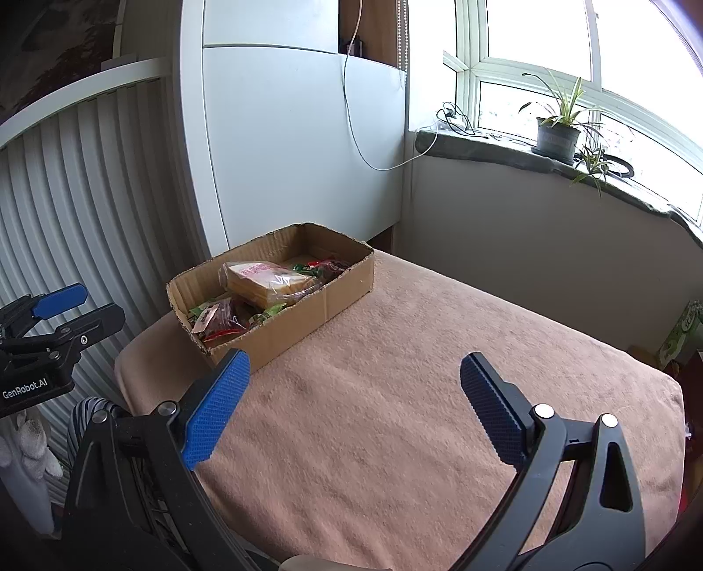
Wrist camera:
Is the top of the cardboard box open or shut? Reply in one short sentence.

The top of the cardboard box is open.

Is the white cabinet at x=285, y=144 more distant from the camera than 30 centimetres? Return a boolean.

True

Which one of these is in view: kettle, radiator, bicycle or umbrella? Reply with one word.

Radiator

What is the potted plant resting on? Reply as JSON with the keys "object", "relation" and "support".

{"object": "potted plant", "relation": "on", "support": "windowsill"}

What depth would a depth sensor at the camera report for the potted plant at x=556, y=131 in cm? Roughly is fine.

50 centimetres

The white cabinet at x=285, y=144 is how far from the point at x=395, y=395 in cm? Roughly is fine.

45 centimetres

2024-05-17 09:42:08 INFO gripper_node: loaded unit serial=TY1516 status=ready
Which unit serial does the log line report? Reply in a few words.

Serial TY1516

